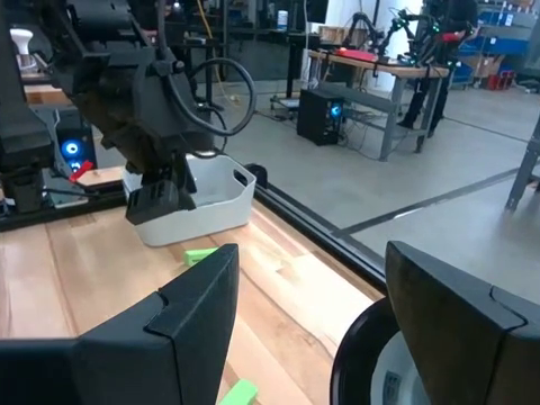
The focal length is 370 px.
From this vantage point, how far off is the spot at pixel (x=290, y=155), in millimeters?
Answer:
Somewhere near 3346 mm.
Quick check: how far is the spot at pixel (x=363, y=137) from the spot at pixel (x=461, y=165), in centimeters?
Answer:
Just about 95.2 cm.
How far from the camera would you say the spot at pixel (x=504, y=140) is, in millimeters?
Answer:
I'd say 4126 mm.
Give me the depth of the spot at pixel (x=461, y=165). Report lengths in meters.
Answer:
3.353 m from the camera.
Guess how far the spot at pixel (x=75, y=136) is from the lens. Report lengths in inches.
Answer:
80.9 in from the camera.
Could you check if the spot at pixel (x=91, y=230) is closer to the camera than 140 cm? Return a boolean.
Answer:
true
